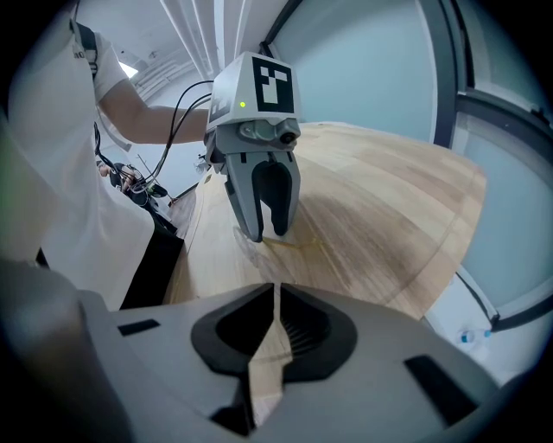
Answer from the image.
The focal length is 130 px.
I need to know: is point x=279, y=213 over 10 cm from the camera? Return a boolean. true
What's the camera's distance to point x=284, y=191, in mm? around 166 mm
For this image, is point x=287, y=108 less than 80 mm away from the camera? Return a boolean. false
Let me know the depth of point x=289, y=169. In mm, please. around 161 mm
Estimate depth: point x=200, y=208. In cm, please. around 35.3 cm
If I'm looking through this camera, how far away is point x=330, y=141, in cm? around 36.9 cm
